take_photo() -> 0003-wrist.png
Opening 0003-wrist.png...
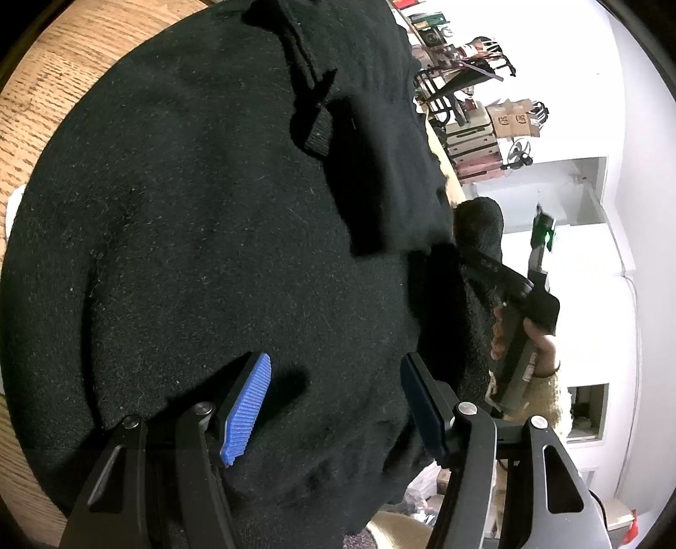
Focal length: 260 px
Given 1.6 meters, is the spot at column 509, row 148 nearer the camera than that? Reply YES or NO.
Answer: NO
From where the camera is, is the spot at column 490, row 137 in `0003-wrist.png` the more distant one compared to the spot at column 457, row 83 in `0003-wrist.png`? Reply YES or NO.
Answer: YES
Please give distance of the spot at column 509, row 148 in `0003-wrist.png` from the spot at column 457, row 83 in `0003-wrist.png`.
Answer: 1.28 meters
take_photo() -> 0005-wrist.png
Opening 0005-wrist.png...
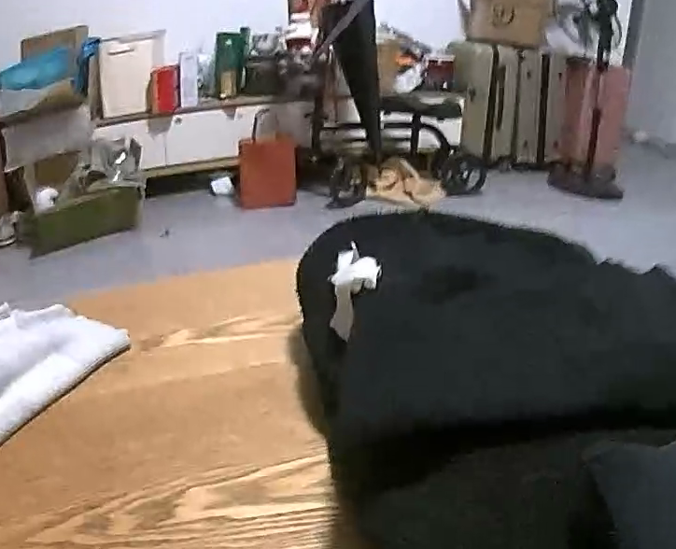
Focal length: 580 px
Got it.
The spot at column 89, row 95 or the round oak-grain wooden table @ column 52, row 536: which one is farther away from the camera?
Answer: The spot at column 89, row 95
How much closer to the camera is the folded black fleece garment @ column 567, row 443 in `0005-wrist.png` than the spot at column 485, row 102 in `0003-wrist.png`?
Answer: 1.75 meters
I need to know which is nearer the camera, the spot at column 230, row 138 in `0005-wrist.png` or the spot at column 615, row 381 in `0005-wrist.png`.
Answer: The spot at column 615, row 381 in `0005-wrist.png`
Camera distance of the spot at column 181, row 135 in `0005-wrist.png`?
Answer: 2.46 meters
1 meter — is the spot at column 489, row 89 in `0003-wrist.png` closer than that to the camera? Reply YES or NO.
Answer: NO
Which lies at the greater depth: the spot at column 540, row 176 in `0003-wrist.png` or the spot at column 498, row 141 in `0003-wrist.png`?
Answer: The spot at column 540, row 176 in `0003-wrist.png`
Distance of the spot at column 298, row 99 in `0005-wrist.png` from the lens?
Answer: 2.28 meters
